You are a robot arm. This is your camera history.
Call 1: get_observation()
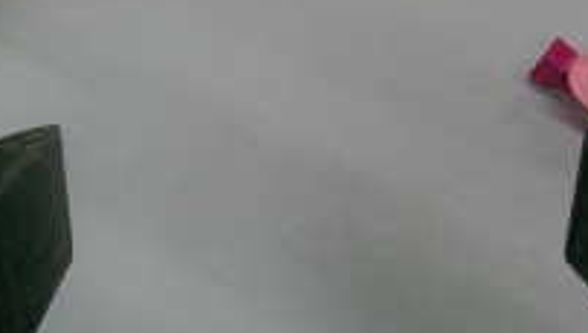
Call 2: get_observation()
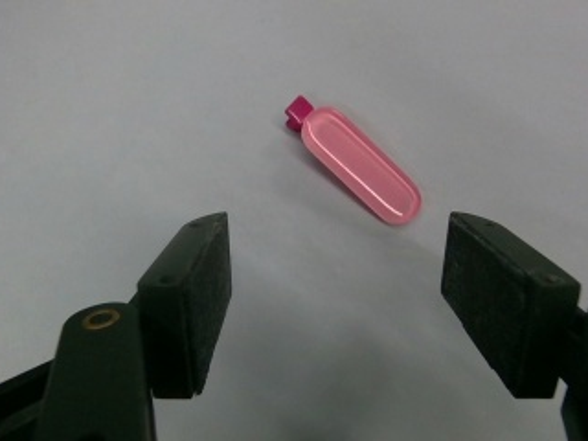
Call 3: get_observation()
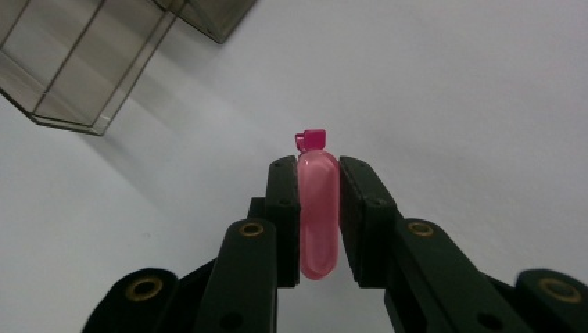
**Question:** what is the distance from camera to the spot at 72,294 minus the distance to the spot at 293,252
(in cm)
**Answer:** 8.7 cm

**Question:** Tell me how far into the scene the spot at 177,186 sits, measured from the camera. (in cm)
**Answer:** 16.4 cm

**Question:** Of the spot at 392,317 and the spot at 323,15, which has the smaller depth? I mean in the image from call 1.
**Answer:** the spot at 392,317

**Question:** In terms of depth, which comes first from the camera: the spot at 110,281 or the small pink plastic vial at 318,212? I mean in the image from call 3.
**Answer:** the small pink plastic vial at 318,212

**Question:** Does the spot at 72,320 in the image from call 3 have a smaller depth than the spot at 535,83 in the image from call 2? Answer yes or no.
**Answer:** no

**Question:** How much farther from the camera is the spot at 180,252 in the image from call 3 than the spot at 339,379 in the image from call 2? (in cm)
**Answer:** 3.6 cm

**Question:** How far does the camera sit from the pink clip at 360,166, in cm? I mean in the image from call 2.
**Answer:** 12.8 cm

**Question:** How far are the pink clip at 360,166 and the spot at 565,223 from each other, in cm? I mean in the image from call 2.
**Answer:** 6.9 cm

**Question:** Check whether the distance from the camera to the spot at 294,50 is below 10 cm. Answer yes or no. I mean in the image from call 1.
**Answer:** no

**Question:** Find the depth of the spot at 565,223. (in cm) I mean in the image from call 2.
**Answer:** 12.6 cm

